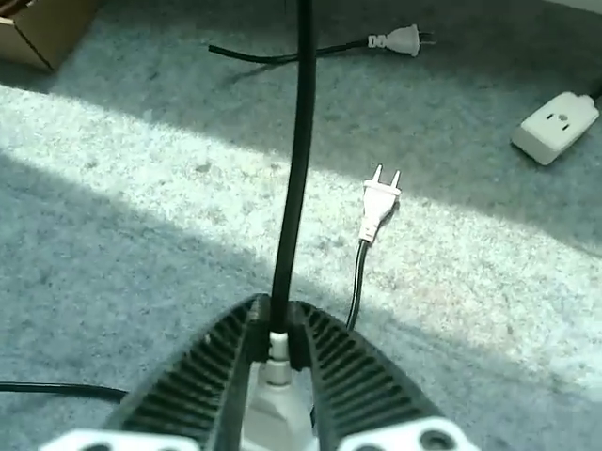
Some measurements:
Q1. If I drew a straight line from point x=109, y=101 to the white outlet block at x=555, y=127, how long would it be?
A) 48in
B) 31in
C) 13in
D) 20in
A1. C

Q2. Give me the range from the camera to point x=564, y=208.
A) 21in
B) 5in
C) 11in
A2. C

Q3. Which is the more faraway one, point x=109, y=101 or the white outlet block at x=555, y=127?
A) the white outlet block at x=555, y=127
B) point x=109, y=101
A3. B

